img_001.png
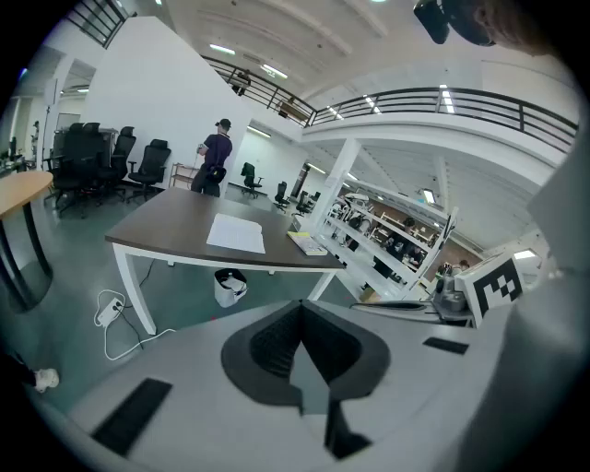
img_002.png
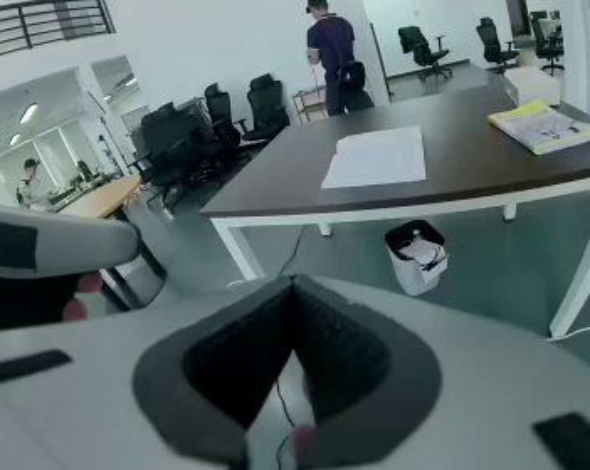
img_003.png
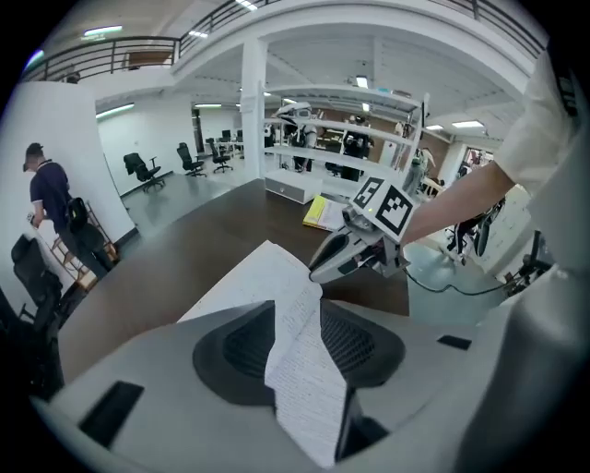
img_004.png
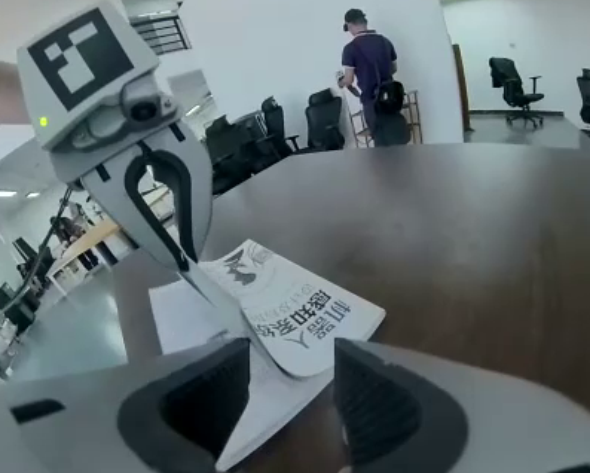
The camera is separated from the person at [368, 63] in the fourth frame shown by 1.51m.
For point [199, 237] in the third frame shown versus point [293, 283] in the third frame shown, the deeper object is point [199, 237] in the third frame shown.
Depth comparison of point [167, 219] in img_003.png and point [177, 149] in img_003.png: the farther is point [177, 149] in img_003.png.
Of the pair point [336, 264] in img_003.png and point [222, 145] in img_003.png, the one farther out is point [222, 145] in img_003.png.
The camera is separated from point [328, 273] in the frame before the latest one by 0.21m.
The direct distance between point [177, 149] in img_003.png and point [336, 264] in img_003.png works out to 5.09m.
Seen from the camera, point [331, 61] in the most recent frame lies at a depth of 2.28m.
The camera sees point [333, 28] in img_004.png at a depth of 2.02m.
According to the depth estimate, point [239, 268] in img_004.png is 0.33m from the camera.
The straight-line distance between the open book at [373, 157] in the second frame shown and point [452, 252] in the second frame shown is 0.88m.
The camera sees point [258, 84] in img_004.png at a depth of 3.04m.
